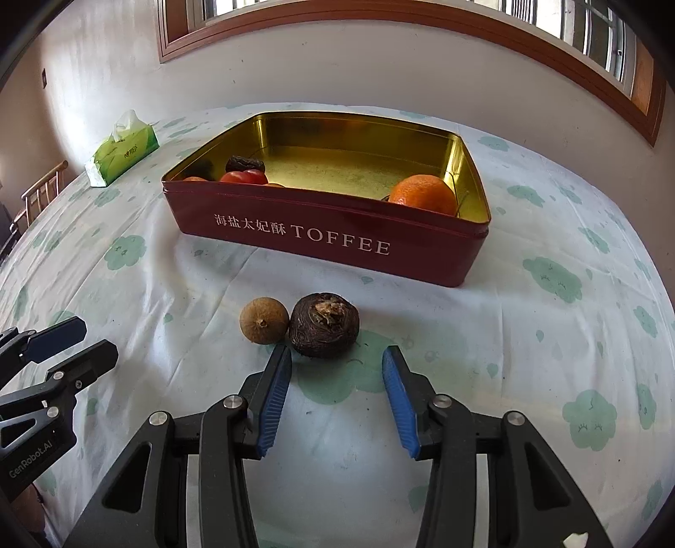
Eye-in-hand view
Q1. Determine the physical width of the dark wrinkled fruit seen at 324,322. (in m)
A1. 0.034 m

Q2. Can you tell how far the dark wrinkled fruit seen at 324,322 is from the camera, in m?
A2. 0.120 m

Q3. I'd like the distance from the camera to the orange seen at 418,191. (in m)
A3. 0.128 m

